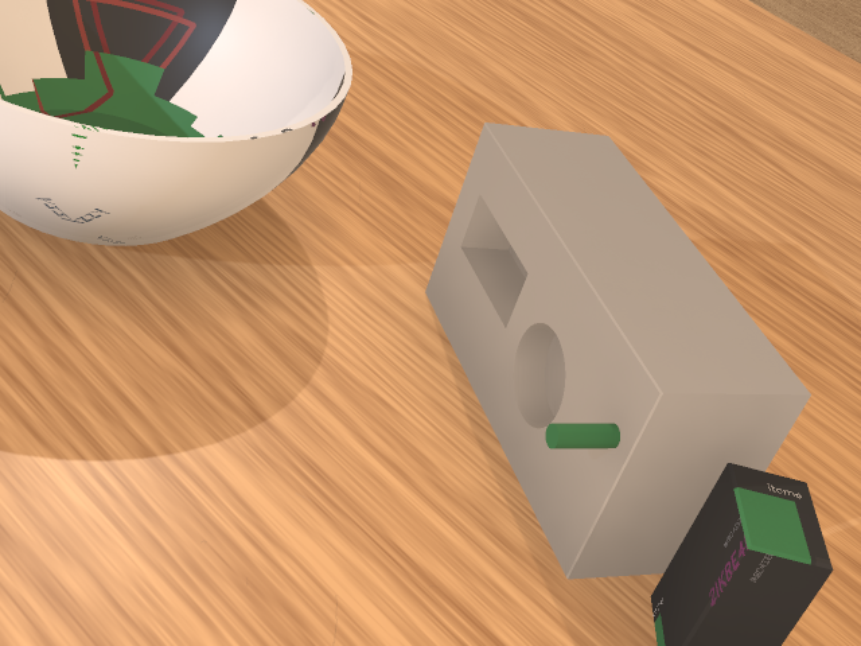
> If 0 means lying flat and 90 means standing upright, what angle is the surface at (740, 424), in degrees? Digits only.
90
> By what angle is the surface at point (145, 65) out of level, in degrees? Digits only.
51
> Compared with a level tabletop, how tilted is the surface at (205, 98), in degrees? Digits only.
49
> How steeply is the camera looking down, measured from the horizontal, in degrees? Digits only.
34
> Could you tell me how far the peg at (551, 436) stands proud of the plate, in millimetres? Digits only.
19
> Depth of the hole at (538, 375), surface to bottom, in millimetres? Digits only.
11
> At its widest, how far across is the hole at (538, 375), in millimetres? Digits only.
31
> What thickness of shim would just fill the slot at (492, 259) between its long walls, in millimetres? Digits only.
22
